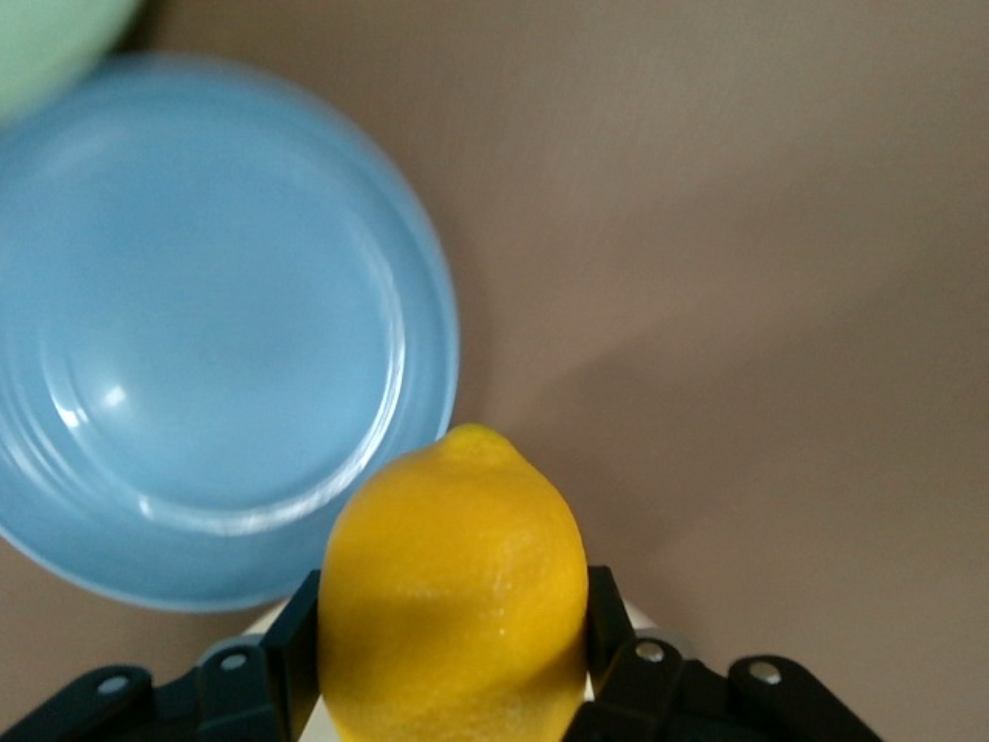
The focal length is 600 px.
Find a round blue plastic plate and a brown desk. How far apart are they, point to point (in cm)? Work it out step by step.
Round blue plastic plate: at (203, 325), depth ≈ 23.5 cm
Brown desk: at (742, 232), depth ≈ 24.5 cm
Difference across the image ≈ 22.0 cm
Depth difference = 24.5 - 23.5 = 1.0 cm
Distance = sqrt(difference across the image^2 + depth difference^2) = sqrt(22.0^2 + 1.0^2) = 22.0 cm
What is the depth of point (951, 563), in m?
0.27
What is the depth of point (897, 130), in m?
0.24
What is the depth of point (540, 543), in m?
0.13
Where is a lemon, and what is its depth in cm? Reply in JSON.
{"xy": [455, 597], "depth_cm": 11.9}
